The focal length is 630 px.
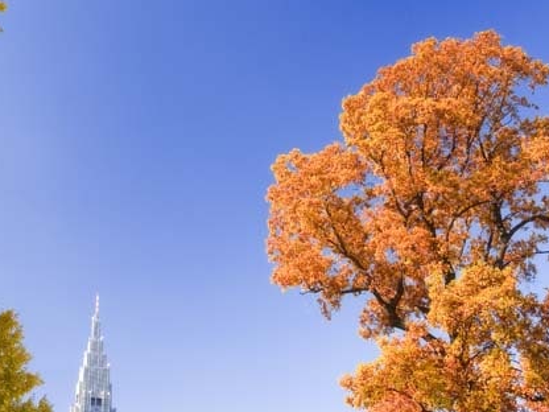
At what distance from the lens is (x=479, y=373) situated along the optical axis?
48.5ft

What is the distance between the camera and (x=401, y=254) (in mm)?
17355

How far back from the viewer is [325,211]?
1772cm

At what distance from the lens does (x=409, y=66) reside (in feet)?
61.0

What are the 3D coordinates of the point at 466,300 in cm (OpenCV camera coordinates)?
(393, 204, 1452)

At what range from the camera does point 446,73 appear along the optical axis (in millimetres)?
18657

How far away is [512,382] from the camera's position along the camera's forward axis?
14.7m

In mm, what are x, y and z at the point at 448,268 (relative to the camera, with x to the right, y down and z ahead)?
(4258, 1633, 17365)

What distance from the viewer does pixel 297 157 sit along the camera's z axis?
1831 centimetres

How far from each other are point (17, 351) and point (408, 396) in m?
9.29

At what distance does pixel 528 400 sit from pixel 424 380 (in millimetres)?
2388

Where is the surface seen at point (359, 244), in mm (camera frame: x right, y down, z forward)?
(2170, 1082, 17964)

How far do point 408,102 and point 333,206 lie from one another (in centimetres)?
325

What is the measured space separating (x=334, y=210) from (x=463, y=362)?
501cm

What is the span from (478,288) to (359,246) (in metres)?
3.85

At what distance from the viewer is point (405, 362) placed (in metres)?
14.9

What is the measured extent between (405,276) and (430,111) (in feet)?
14.5

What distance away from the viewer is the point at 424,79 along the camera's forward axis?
18.6 metres
